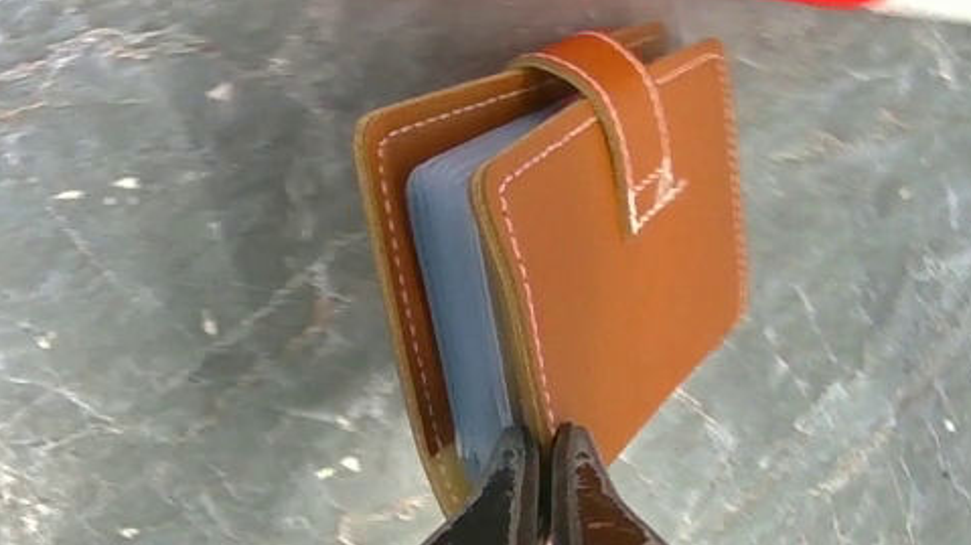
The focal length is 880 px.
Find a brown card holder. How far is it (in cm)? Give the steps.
Pixel: (607, 201)
Opposite edges: (528, 55), (612, 456)
Span in pixels = √((612 − 528)² + (456 − 55)²) = 410 px
Real span ≈ 7.2 cm
Depth = focal length × real span ÷ span in pixels = 880 × 7.2 ÷ 410 = 15.5 cm
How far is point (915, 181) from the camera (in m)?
0.260
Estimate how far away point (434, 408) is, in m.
0.148
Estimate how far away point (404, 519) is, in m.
0.204
